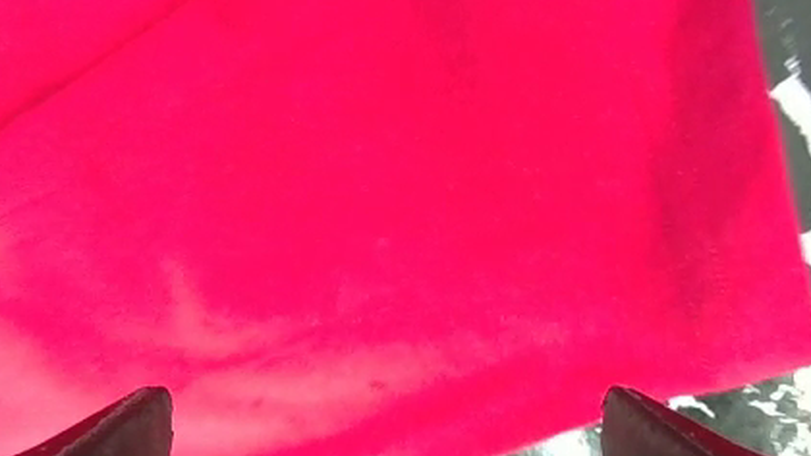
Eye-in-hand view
(1) Along the approach axis only, how far from the fingertips to the crimson fabric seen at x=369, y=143?
[1] 5.7 cm [2] 3.8 cm
Solution: 2
